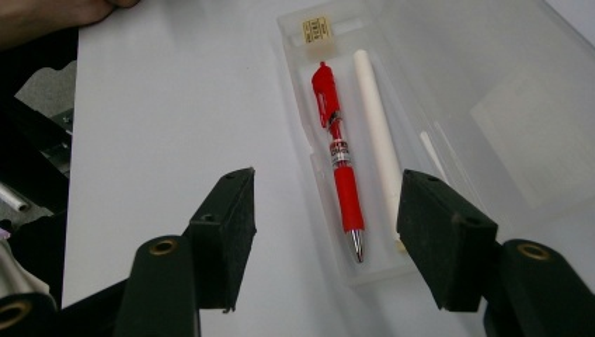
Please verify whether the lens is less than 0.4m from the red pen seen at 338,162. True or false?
True.
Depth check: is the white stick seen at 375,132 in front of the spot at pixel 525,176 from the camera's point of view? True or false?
False.
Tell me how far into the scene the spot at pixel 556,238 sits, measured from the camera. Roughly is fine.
15cm.
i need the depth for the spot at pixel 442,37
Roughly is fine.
23cm.
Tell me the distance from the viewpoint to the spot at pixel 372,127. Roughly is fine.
19cm.
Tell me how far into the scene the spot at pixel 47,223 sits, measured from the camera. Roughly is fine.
37cm.
